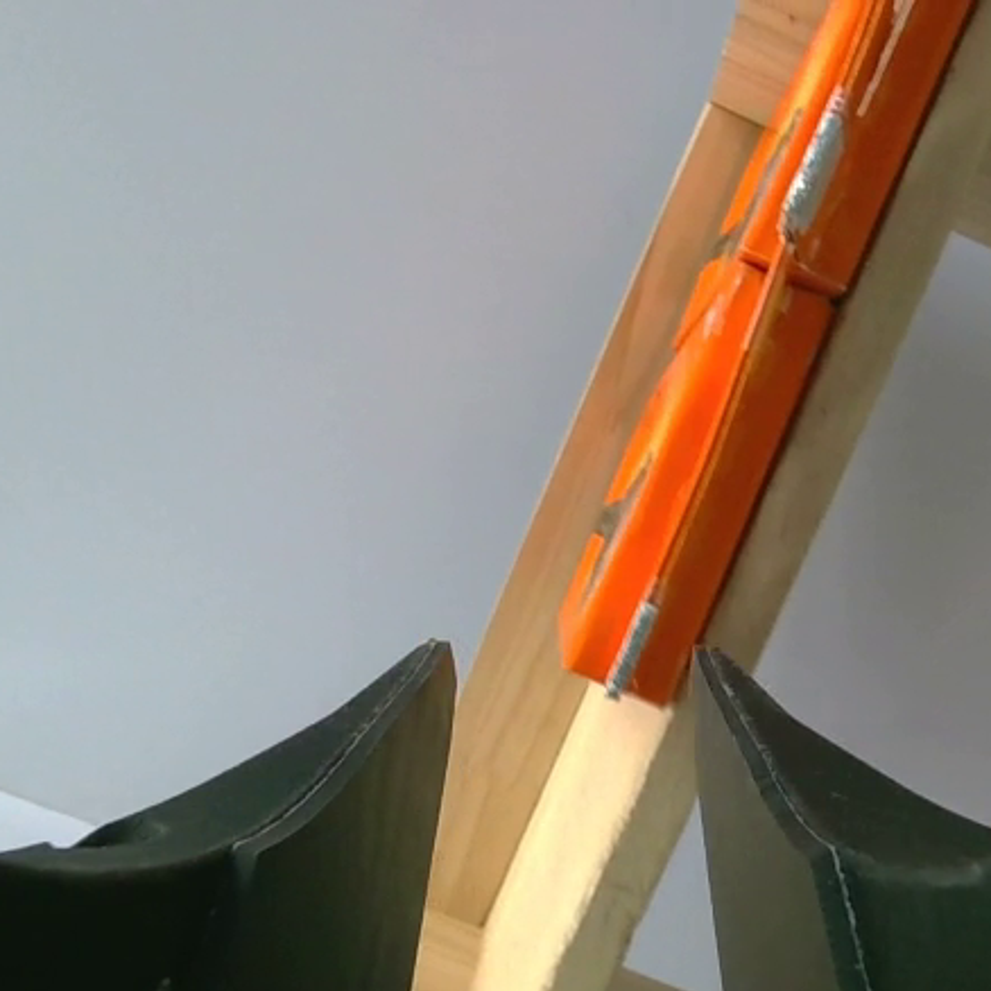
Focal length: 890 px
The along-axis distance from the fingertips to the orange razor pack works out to 3 inches.
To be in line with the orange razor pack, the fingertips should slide 2 inches to the right.
